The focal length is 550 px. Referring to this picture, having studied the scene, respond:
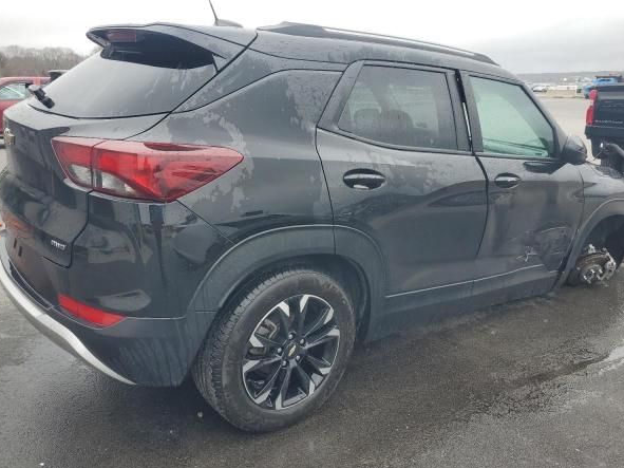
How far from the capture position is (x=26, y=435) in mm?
2510

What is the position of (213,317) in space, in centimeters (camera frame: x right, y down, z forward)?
(-40, 34, 225)

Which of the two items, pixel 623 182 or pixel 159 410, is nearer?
pixel 159 410

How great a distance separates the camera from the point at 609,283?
4728 mm

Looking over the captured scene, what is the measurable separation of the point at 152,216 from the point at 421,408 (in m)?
1.69

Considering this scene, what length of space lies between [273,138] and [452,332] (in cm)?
209

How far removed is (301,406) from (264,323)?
512 mm

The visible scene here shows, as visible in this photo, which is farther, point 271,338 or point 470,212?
point 470,212

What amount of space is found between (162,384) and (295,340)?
0.60 m

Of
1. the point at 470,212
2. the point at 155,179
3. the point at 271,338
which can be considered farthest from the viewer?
the point at 470,212

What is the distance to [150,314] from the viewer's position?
7.02 ft

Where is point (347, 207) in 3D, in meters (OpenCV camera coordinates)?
(0.16, -0.12, 2.48)

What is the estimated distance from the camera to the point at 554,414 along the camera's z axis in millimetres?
2780

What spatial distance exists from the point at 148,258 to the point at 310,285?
2.41 feet

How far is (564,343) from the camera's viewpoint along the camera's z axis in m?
3.60

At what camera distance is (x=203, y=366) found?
2355 millimetres

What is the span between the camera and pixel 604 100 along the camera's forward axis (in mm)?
8332

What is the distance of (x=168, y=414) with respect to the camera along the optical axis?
2.71 metres

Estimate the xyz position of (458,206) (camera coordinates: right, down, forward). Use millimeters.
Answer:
(786, -147, 2942)

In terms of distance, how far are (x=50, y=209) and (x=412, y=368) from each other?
212 centimetres

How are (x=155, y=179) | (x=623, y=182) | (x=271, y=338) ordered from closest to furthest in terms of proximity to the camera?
(x=155, y=179) < (x=271, y=338) < (x=623, y=182)

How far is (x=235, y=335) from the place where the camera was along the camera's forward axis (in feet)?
7.51

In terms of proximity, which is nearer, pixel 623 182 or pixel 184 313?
pixel 184 313
